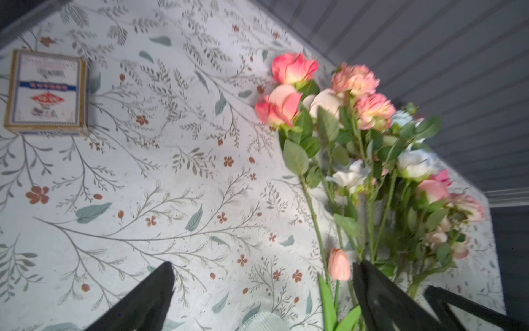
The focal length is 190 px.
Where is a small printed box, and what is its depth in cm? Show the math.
Position in the image: (46, 102)
Opposite edges: (45, 134), (55, 54)
Apparent size = sqrt((55 - 45)**2 + (134 - 54)**2) = 81 px
Actual size ~ 9.2 cm
Distance = focal length * actual size / apparent size = 190 * 9.2 / 81 = 21.6 cm
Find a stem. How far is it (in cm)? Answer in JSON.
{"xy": [302, 179], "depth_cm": 32.0}
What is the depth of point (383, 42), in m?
0.414
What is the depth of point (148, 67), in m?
0.274
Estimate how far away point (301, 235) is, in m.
0.308
